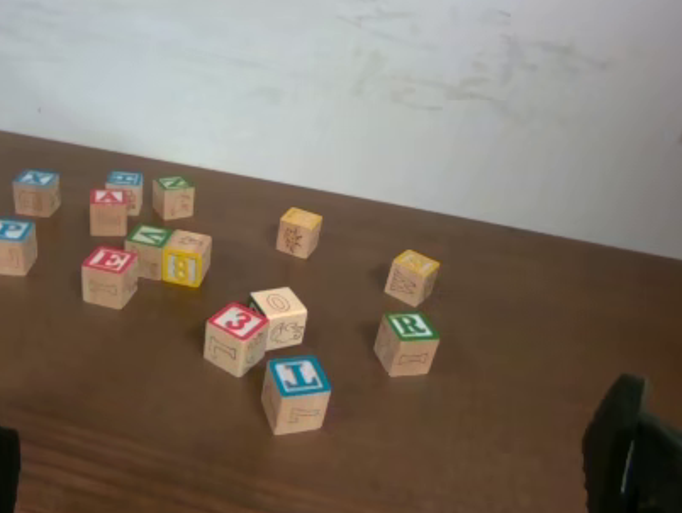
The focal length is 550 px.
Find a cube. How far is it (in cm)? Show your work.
Pixel: (297, 389)
Endpoints: (292, 359), (299, 429)
Apparent size = sqrt((299 - 292)^2 + (429 - 359)^2) = 70 px
Real size ≈ 4.0 cm
Distance = focal length * real size / apparent size = 550 * 4.0 / 70 = 31.4 cm
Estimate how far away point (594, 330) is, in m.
0.46
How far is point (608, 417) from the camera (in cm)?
8.8
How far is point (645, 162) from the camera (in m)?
0.55
